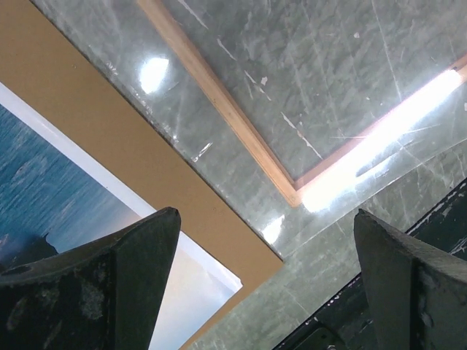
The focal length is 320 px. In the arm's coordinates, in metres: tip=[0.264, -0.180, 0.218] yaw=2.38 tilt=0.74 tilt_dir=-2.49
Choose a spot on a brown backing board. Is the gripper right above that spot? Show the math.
Brown backing board: pixel (20, 47)
Going straight down, the gripper lands at: (246, 162)
Error right in the picture ≈ -0.215 m
Error up in the picture ≈ 0.111 m
Picture right, in the arm's axes = (cos(yaw), sin(yaw)) = (cos(2.38), sin(2.38)) = (-0.724, 0.690)
Picture up, in the arm's axes = (-sin(yaw), cos(yaw)) = (-0.690, -0.724)
Move = error right · picture right + error up · picture up = -0.215 · (-0.724, 0.690) + 0.111 · (-0.690, -0.724) = (0.079, -0.229) m
Goal = tip + move = (0.264, -0.180) + (0.079, -0.229) = (0.343, -0.409) m
Distance to move = √(0.079² + (-0.229)²) = 0.242 m
Lined up (within 0.02 m)? 0.242 ≥ 0.02, so no
